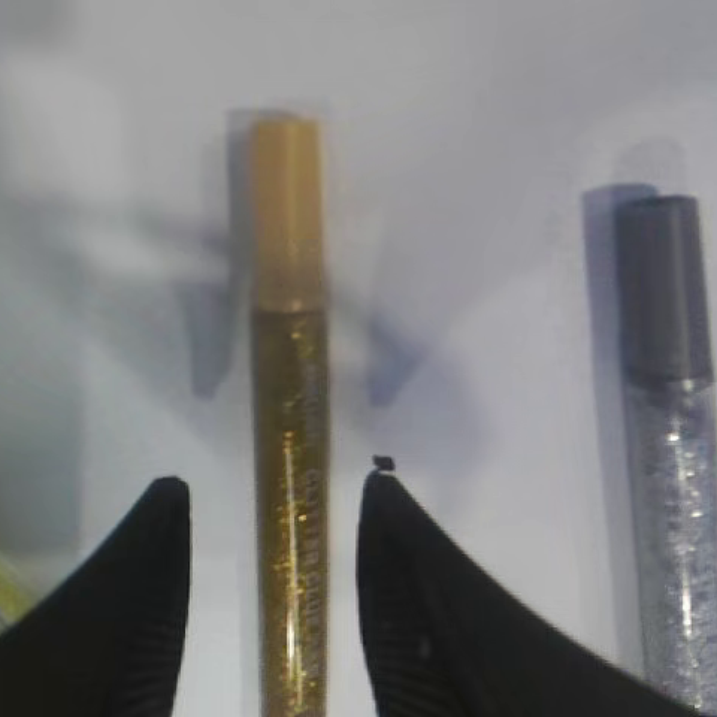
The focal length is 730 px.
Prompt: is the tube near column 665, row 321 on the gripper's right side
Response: Yes

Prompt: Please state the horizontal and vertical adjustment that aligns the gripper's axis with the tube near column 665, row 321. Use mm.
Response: Right: 67 mm, up: 30 mm

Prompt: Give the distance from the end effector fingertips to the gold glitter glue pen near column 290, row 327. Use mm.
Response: Roughly 35 mm

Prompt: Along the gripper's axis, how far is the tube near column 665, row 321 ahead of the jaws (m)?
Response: Roughly 0.018 m

